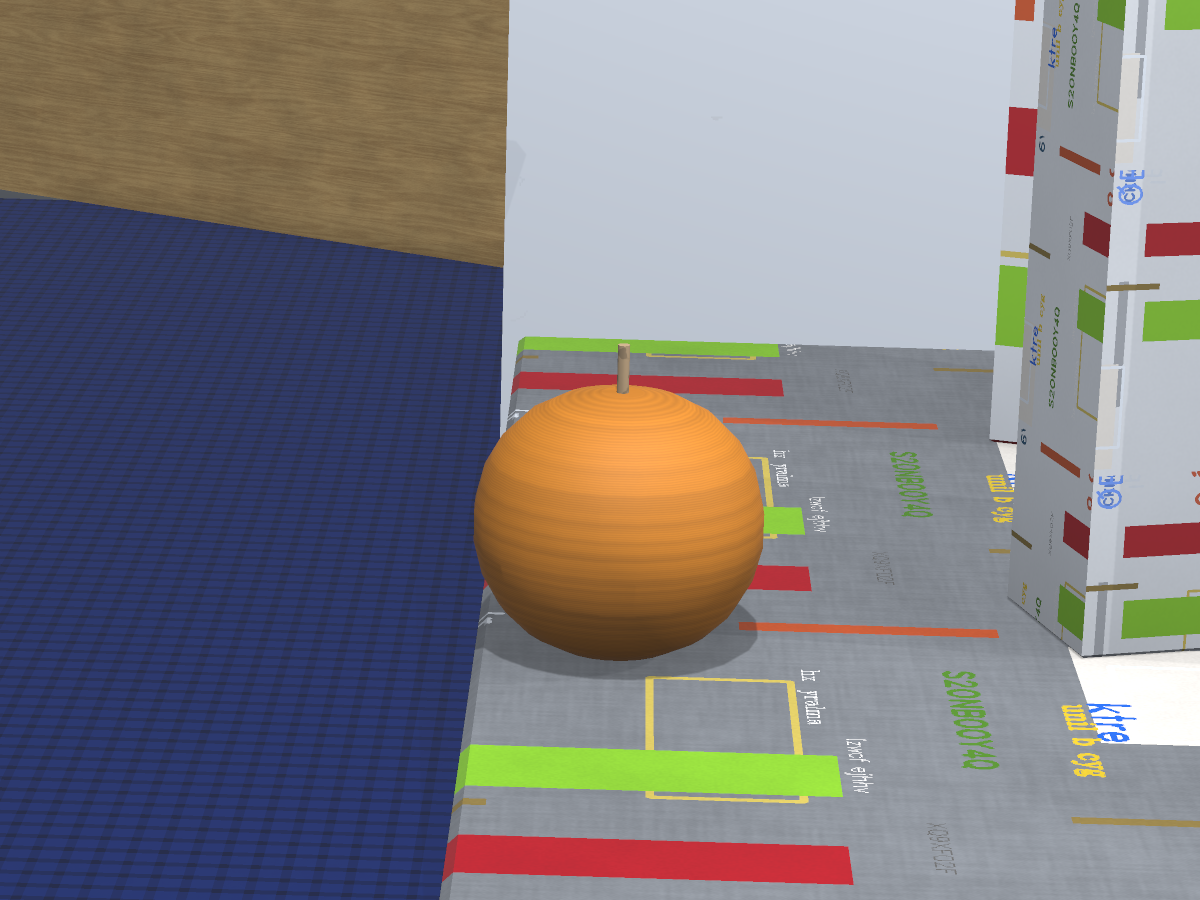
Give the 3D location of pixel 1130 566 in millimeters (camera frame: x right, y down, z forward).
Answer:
(112, 25, 763)

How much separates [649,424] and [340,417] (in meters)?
3.423

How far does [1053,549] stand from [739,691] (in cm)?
8.3

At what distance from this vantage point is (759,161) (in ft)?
3.858

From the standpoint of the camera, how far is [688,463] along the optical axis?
2.404 ft

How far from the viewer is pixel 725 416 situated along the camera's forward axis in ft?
3.111

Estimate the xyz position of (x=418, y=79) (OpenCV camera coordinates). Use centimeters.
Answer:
(-24.7, -50.4, 491.2)

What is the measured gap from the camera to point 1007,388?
92.6cm

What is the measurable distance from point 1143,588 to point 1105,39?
11.7cm

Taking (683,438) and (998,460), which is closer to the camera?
(683,438)

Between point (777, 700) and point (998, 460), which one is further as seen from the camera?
point (998, 460)

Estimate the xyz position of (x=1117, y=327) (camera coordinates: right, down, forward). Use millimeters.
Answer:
(107, -25, 747)

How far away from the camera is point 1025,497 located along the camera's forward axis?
791mm

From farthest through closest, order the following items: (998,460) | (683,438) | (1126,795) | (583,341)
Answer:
1. (583,341)
2. (998,460)
3. (683,438)
4. (1126,795)

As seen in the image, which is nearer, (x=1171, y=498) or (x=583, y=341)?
(x=1171, y=498)

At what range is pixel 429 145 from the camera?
492.7 centimetres

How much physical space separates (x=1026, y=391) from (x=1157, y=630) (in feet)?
0.198

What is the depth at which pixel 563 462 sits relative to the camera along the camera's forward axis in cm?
73.1

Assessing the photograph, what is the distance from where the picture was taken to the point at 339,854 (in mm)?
2876

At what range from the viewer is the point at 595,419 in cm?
73.7

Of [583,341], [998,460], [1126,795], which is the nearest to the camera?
[1126,795]

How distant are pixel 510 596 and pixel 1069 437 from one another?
0.125 metres

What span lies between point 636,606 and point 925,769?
71mm
